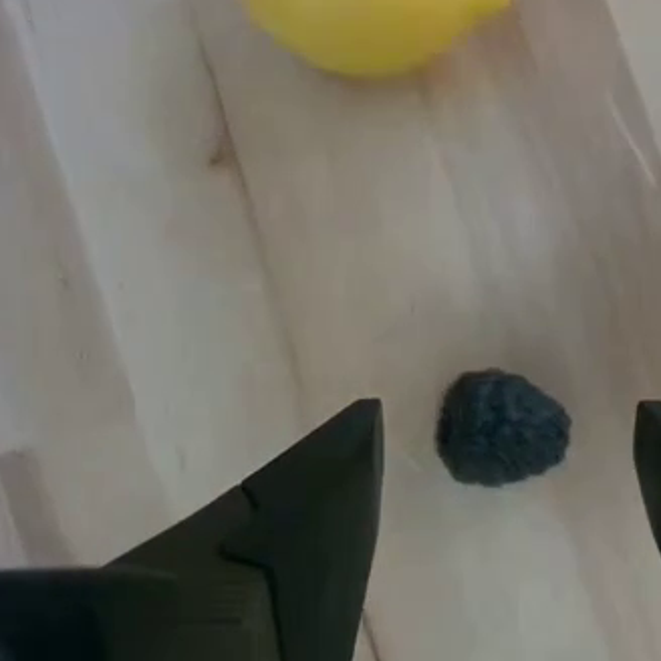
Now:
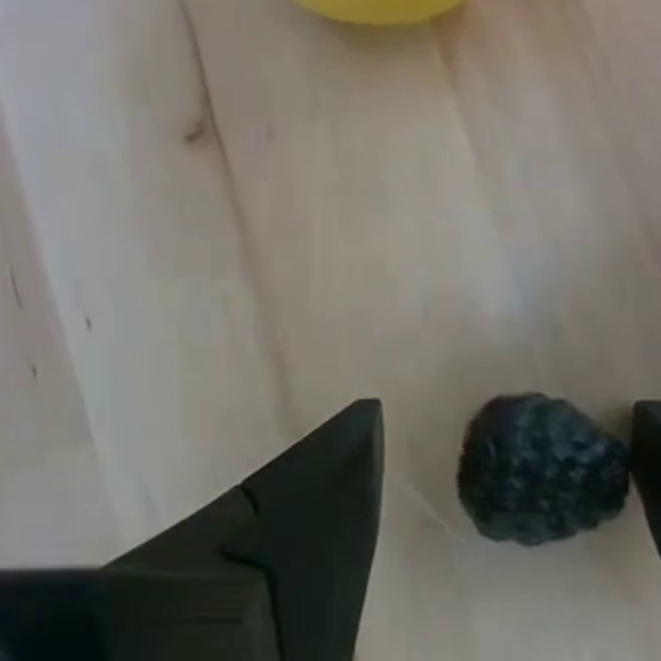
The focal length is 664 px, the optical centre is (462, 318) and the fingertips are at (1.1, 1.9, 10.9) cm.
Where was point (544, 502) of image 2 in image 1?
[503, 454]
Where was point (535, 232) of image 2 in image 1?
[496, 239]
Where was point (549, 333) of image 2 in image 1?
[506, 320]
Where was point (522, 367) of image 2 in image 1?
[484, 347]
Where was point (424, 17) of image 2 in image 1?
[406, 66]
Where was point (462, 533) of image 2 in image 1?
[439, 479]
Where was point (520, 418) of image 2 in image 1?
[483, 389]
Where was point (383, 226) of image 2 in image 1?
[375, 238]
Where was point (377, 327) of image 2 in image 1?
[372, 320]
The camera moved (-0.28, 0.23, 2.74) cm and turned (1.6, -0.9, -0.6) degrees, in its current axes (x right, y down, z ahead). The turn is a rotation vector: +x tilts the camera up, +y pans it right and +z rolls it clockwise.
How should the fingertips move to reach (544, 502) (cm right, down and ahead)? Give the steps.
In image 1: (503, 454)
Lens distortion: small
Corrected for the turn = (503, 454) rotated by (-1.6, 0.9, 0.6) degrees = (512, 474)
Shift in x = 512 - 544 = -32 px
Pixels from centre = 512 - 462 = 50 px
Depth = (focal length × move right - pixels from centre × move ahead) / shift = (664 × (-0.28) - 50 × 2.74) / (-32) = (-185.92 - 137) / (-32) = -322.92 / (-32) = 10.1 cm
Right of the camera = (x - centre x) × depth / focal length = (544 - 462) × 10.1 / 664 = 1.2 cm
Down from the camera = (y - centre y) × depth / focal length = (502 - 318) × 10.1 / 664 = 2.8 cm
Offset = (right, down, depth) - fingertips = (1.2, 2.8, 10.1) - (1.1, 1.9, 10.9) = (0.1, 0.9, -0.8) cm
Between the fingers? yes
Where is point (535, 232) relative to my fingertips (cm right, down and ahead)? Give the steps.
In image 1: (496, 239)
Lens distortion: small
Corrected for the turn = (496, 239) rotated by (-1.6, 0.9, 0.6) degrees = (507, 258)
Shift in x = 507 - 535 = -28 px
Pixels from centre = 507 - 462 = 45 px
Depth = (focal length × move right - pixels from centre × move ahead) / shift = (664 × (-0.28) - 45 × 2.74) / (-28) = (-185.92 - 123.3) / (-28) = -309.22 / (-28) = 11.0 cm
Right of the camera = (x - centre x) × depth / focal length = (535 - 462) × 11.0 / 664 = 1.2 cm
Down from the camera = (y - centre y) × depth / focal length = (232 - 318) × 11.0 / 664 = -1.4 cm
Offset = (right, down, depth) - fingertips = (1.2, -1.4, 11.0) - (1.1, 1.9, 10.9) = (0.1, -3.3, 0.1) cm
Between the fingers? no
